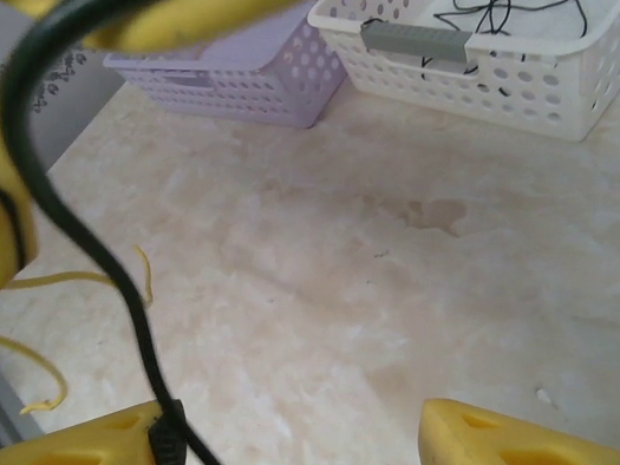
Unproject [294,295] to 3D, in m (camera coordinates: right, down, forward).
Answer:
(-0.011, 0.044, 0.322)

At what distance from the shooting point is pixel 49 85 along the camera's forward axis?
2.077ft

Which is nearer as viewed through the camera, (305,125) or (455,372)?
(455,372)

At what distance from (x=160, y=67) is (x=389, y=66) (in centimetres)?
21.5

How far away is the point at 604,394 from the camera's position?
216 mm

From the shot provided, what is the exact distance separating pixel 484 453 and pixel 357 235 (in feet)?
0.86

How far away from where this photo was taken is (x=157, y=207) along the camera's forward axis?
1.474 ft

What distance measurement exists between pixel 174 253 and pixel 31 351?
15.6 cm

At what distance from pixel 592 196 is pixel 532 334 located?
0.303 feet

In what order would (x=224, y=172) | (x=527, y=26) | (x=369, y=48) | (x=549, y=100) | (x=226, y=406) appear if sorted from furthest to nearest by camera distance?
(x=224, y=172)
(x=527, y=26)
(x=369, y=48)
(x=226, y=406)
(x=549, y=100)

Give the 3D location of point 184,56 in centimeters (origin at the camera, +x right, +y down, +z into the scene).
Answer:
(-15.4, -21.6, 57.0)

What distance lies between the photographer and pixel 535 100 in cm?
27.9

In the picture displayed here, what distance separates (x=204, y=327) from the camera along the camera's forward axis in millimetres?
341

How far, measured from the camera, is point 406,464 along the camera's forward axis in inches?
9.21

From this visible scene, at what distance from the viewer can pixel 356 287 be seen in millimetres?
305

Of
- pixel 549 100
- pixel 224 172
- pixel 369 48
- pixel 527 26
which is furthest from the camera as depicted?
pixel 224 172

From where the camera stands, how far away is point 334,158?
0.38 metres

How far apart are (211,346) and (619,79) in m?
0.31

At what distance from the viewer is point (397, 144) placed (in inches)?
14.14

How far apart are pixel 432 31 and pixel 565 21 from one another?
138mm

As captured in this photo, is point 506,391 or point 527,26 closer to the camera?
point 506,391

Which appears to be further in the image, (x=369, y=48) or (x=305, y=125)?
(x=305, y=125)

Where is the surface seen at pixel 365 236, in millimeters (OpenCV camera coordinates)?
(38, 3, 324)
